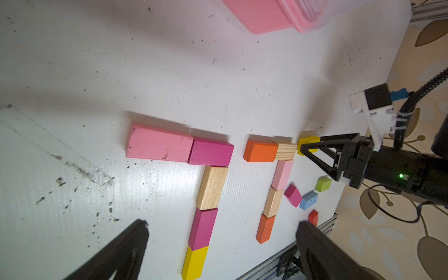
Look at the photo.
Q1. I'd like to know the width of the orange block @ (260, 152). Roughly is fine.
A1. 3 cm

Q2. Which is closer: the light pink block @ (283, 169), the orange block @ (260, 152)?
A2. the orange block

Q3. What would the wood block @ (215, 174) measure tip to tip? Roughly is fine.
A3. 6 cm

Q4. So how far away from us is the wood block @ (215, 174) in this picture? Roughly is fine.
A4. 21 cm

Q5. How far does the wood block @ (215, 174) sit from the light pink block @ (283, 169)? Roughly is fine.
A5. 16 cm

